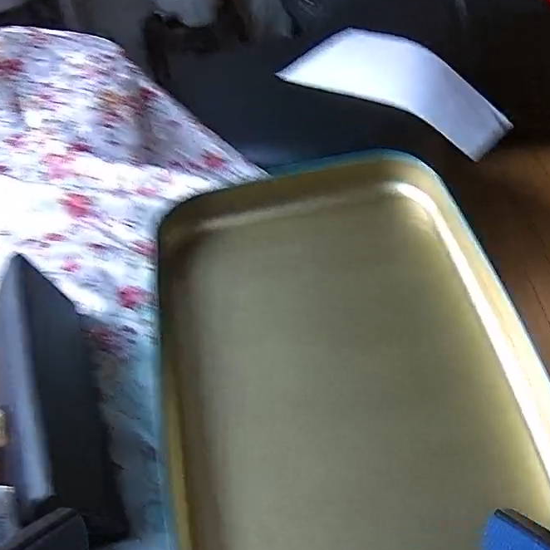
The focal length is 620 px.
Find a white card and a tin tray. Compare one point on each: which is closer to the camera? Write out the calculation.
White card: pixel (383, 68), depth ≈ 71.0 cm
Tin tray: pixel (356, 390), depth ≈ 33.5 cm
Comparison: 33.5 < 71.0
Closer: tin tray
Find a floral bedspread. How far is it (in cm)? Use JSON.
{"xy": [32, 143], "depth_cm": 49.9}
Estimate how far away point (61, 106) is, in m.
0.539
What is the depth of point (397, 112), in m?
0.642
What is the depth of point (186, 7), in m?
0.949
